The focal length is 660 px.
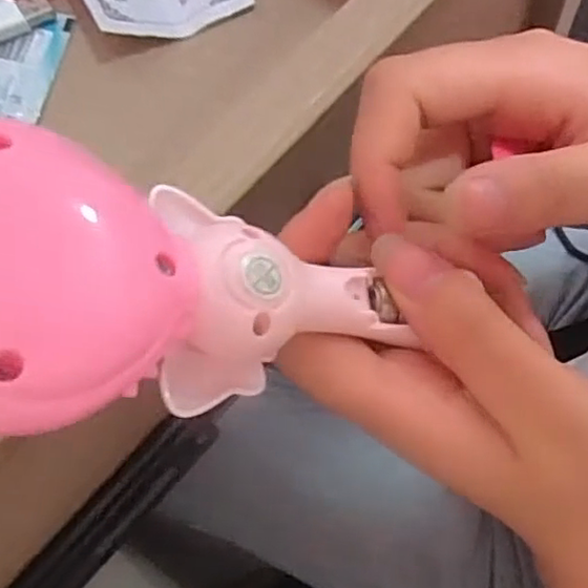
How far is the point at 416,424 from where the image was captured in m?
0.15

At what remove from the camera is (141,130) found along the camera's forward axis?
0.986 feet

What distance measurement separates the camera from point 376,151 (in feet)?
0.52

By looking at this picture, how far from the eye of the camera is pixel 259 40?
31.0 centimetres

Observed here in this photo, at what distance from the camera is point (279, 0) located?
1.029 ft

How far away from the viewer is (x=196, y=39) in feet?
1.03

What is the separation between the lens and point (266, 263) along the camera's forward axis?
13.3 cm

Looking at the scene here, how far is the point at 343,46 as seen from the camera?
0.20m
